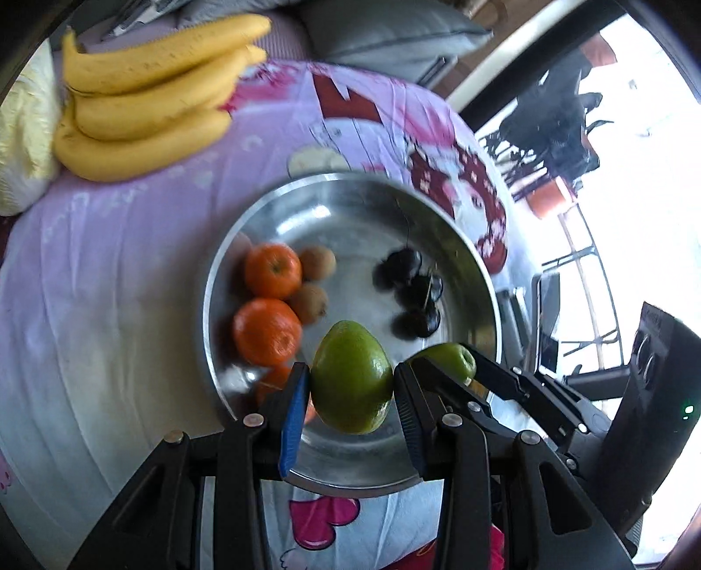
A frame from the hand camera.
3D dist the green mango at (351, 377) to the apple at (451, 361) (m) = 0.074
distance between the point at (197, 184) and the steel bowl at (351, 188) (m) = 0.123
closer to viewer the apple at (451, 361) vs the point at (233, 496) = point at (233, 496)
camera depth of the steel bowl at (351, 188) (m) = 0.199
the point at (197, 184) camera depth (m) = 0.171
distance camera to the green mango at (351, 377) (m) = 0.109
distant one of the point at (350, 288), the point at (369, 158) = point at (369, 158)
